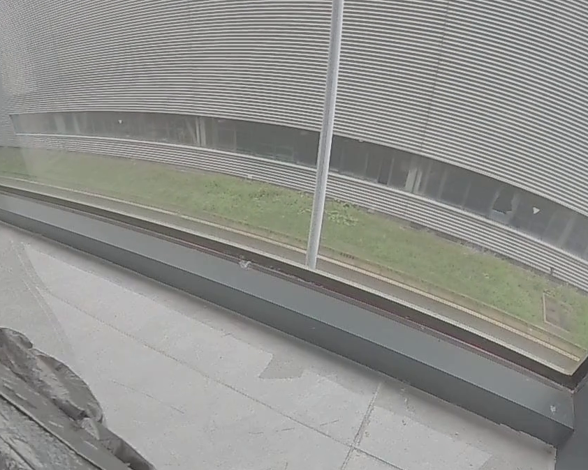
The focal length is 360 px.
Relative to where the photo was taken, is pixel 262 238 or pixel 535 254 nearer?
pixel 535 254

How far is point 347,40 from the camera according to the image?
41.6cm

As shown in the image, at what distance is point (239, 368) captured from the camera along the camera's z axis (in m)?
0.44

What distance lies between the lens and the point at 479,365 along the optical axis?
0.42m

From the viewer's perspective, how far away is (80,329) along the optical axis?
466 millimetres

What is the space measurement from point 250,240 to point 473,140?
0.34 metres

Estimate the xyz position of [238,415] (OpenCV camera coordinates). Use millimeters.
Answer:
(-60, 205, 375)

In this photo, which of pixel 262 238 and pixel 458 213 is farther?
pixel 262 238

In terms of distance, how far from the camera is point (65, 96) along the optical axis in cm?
61.7

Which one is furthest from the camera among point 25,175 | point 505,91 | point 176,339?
point 25,175

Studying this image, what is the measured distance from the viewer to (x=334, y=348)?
0.47 metres

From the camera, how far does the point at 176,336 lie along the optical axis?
1.551ft

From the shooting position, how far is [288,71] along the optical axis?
45.8cm

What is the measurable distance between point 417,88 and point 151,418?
1.571ft

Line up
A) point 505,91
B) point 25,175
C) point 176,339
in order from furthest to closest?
1. point 25,175
2. point 176,339
3. point 505,91

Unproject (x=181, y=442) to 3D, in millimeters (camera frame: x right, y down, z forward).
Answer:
(-119, 223, 336)

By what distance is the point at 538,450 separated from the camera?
1.210ft

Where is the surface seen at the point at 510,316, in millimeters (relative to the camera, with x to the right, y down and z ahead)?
(285, 89, 442)

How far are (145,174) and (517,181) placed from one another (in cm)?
55.3

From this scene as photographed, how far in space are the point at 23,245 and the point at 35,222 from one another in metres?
0.06

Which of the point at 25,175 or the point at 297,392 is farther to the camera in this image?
the point at 25,175

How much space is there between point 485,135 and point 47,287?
68.4 cm

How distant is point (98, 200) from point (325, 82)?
51.1cm
